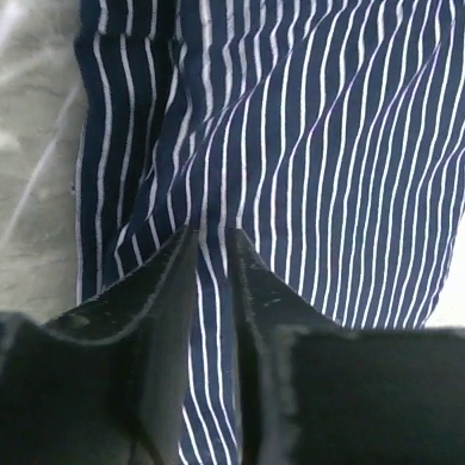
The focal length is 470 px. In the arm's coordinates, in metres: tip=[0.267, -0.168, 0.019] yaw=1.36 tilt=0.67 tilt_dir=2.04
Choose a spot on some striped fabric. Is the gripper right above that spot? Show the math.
Striped fabric: pixel (298, 82)
Going straight down, the gripper lands at: (208, 235)
Gap right in the picture ≈ 0.032 m
Gap up in the picture ≈ 0.046 m
Picture right, in the arm's axes = (cos(yaw), sin(yaw)) = (cos(1.36), sin(1.36)) = (0.209, 0.978)
Picture up, in the arm's axes = (-sin(yaw), cos(yaw)) = (-0.978, 0.209)
Move = gap right × picture right + gap up × picture up = 0.032 × (0.209, 0.978) + 0.046 × (-0.978, 0.209) = (-0.038, 0.041) m
Target = tip + move = (0.267, -0.168) + (-0.038, 0.041) = (0.229, -0.127) m
Distance to move = √((-0.038)² + 0.041²) = 0.056 m
Lined up (within 0.02 m)? 0.056 ≥ 0.02, so no
